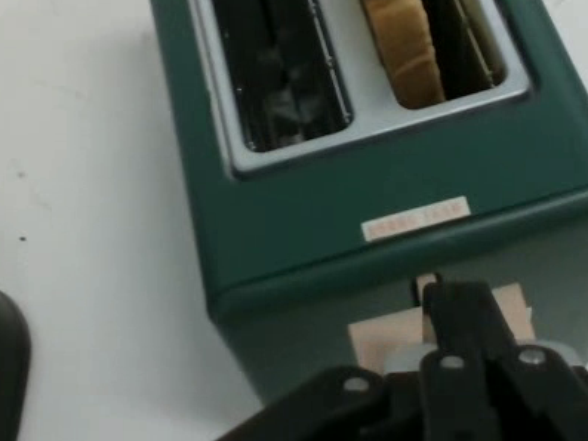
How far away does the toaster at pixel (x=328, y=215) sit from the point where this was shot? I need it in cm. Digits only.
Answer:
26.0
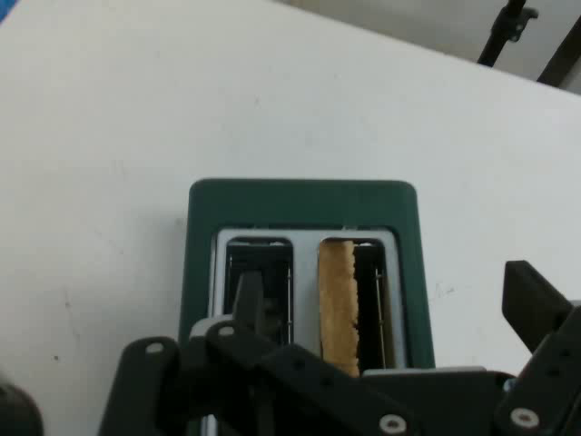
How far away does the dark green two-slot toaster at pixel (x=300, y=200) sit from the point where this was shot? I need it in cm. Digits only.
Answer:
31.0
